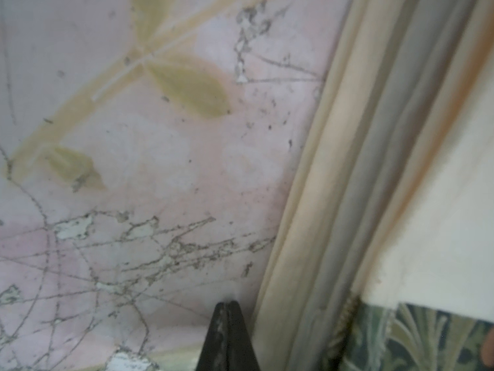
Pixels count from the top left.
Question: displacement to the bag located at x=461, y=204, fingertip origin, gripper axes
Answer: right: 0.074 m, then up: 0.053 m, then back: 0.002 m

